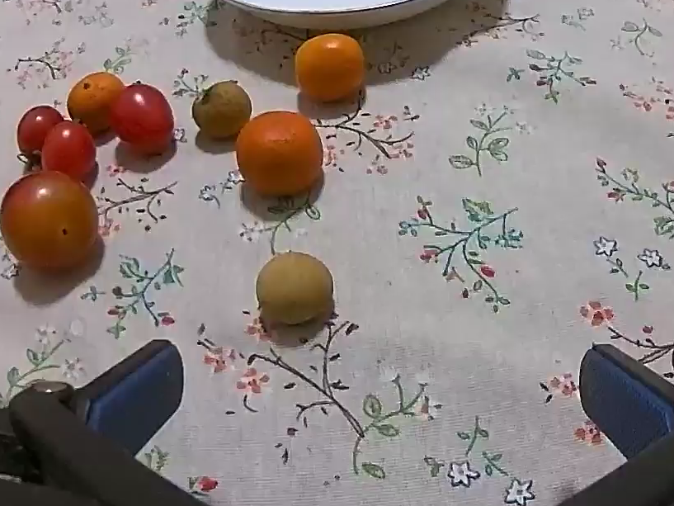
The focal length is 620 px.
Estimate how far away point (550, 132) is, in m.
0.26
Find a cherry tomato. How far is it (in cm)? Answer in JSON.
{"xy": [139, 115], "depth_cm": 26.1}
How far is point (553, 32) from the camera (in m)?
0.31
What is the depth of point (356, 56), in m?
0.28
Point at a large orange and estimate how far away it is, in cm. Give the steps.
Position in the image: (281, 152)
Endpoints: (273, 111), (285, 195)
Size in the image = √((285 - 273)² + (195 - 111)²) = 85 px
True size ≈ 3.4 cm
Distance = focal length × true size / size in the image = 620 × 3.4 / 85 = 24.8 cm
